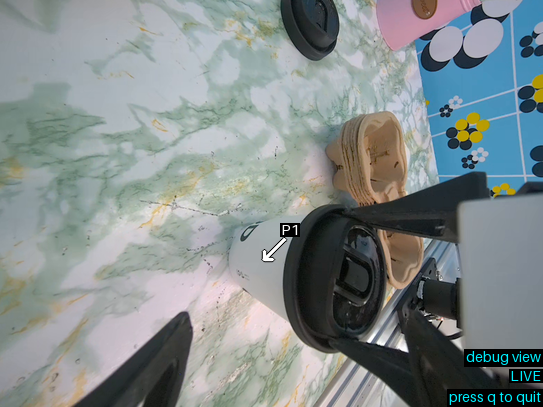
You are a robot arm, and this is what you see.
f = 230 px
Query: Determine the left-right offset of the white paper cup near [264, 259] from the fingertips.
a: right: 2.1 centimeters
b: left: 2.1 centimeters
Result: b
